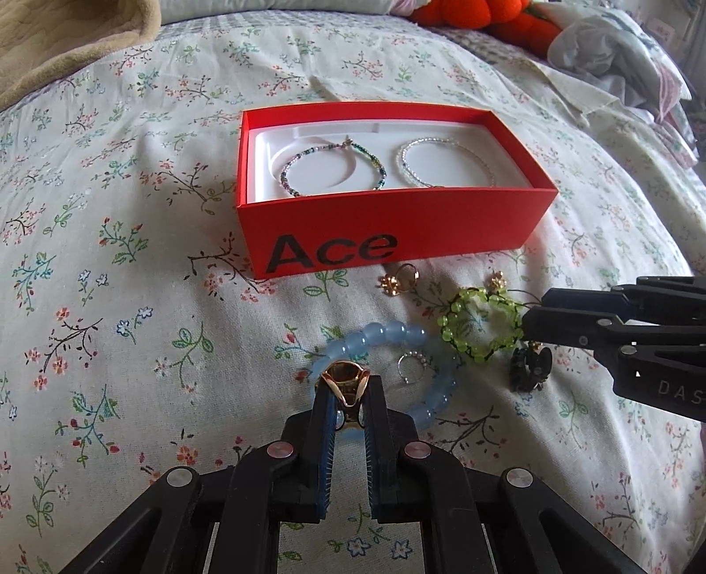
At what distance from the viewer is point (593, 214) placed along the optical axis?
0.255 meters

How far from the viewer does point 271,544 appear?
0.168ft

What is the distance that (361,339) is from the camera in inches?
6.42

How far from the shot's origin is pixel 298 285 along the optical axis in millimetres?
176

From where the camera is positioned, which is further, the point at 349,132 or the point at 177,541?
the point at 349,132

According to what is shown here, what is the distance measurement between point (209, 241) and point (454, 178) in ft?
0.509

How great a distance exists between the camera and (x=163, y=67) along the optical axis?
281 mm

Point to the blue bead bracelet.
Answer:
(388,335)

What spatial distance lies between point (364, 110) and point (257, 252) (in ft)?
0.395

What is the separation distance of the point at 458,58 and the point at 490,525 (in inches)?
22.10

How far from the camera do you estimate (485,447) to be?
13.9 centimetres

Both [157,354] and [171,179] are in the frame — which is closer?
[157,354]

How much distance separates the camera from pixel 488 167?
0.632 feet

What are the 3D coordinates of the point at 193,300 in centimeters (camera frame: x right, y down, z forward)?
(-8.7, 0.1, 16.0)

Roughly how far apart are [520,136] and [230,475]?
396 millimetres

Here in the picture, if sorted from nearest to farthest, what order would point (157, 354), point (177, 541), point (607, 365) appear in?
point (177, 541), point (607, 365), point (157, 354)

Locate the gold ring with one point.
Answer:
(344, 385)

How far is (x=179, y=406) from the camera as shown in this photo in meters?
0.132

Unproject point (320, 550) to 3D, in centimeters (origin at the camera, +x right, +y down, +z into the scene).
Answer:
(-1.4, 10.6, 10.5)
